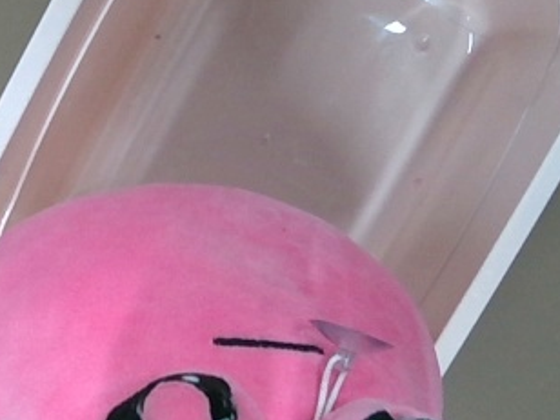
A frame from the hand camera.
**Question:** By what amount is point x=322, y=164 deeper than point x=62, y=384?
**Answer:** Point x=322, y=164 is 26.1cm farther back.

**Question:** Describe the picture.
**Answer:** A round pink plush with black markings and a white string loop sits in front of a clear plastic bin with a pale rim, on a grey-brown surface.

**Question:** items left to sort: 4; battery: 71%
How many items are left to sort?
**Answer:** There are 4 items left to sort.

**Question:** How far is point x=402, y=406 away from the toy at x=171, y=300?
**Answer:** roughly 7.1cm

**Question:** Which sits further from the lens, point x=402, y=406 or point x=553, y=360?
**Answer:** That would be point x=553, y=360.

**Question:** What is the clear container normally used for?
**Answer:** Holding or storing things

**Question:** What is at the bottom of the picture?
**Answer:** A pink plush toy

